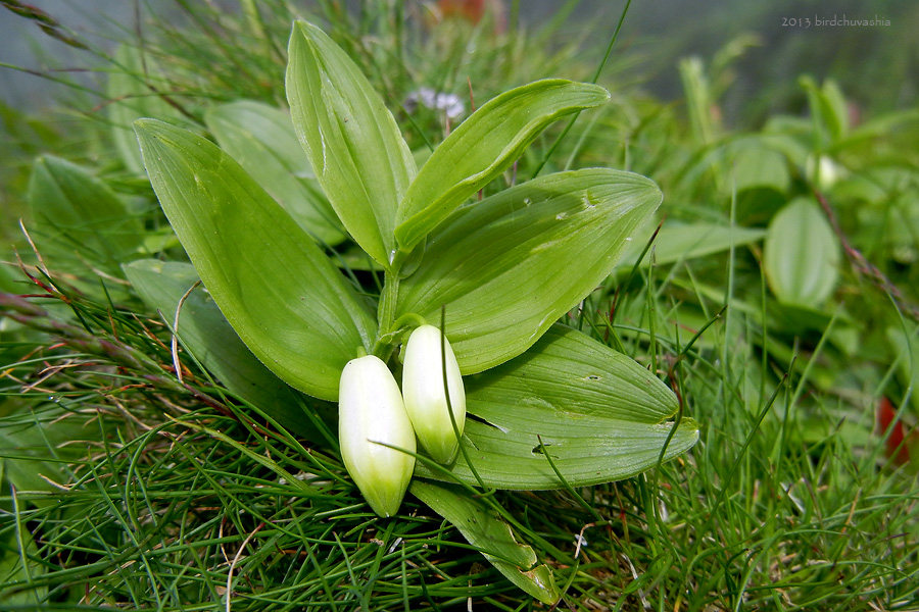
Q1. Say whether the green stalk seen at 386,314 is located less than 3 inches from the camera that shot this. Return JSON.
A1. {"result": false}

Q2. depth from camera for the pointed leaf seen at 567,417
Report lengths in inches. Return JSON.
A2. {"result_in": 4.1}

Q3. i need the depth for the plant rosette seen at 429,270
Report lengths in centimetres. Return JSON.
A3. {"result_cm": 11.2}

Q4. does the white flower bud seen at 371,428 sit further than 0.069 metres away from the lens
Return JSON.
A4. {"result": true}

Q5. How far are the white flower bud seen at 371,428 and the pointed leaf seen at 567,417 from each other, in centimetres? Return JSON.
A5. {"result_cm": 2.9}

